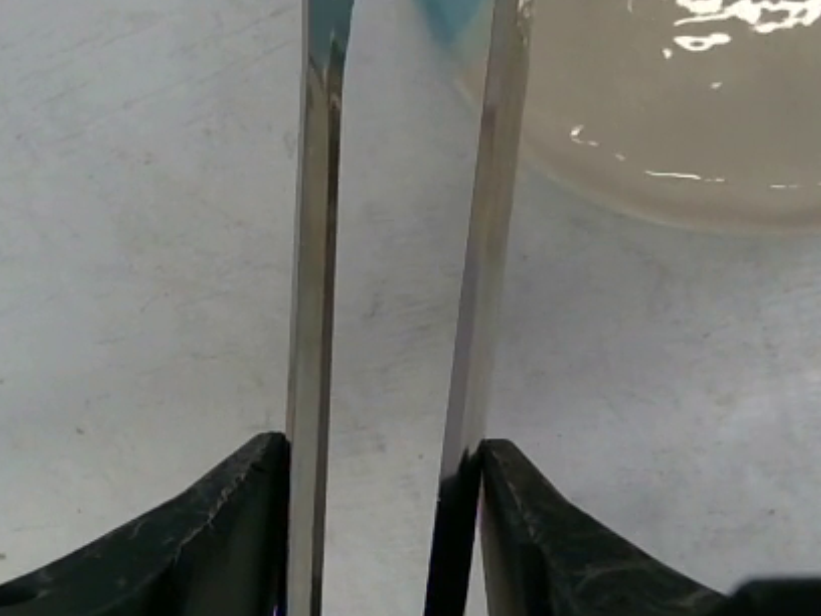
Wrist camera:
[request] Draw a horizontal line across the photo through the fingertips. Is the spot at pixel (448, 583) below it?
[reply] Yes.
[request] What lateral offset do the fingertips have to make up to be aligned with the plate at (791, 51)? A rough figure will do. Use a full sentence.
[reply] Laterally, the plate lies away from the gripper tips by 10 centimeters to the right.
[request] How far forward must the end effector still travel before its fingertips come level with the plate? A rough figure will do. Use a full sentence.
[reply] Depth-wise, along the approach, the plate lies in front of the fingers by 11 centimeters.
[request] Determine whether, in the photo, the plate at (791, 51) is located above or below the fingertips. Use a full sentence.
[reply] In the photo, the plate at (791, 51) is above the fingertips.
